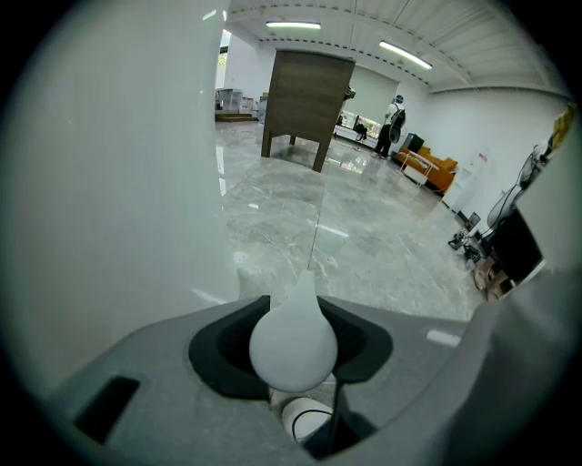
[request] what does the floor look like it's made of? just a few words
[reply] polished marble or glossy tile
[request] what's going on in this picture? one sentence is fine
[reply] a fisheye view of a bright room with a shiny grey floor, a brown piece of furniture on legs and a person standing in the back, with a white teardrop-shaped object between dark pads up close.
[request] Note to self: check how much farther point (248, 109) is from the camera than point (237, 268).
[reply] 3369 mm.
[request] How far away does the brown cabinet at (306, 106) sit from the point where this was shot?
[reply] 677 mm.
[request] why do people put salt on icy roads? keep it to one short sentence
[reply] salt lowers the freezing point of water, so the ice melts.
[request] What's the z-distance of point (353, 215) from the camera?
[reply] 626 mm.
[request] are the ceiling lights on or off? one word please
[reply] on
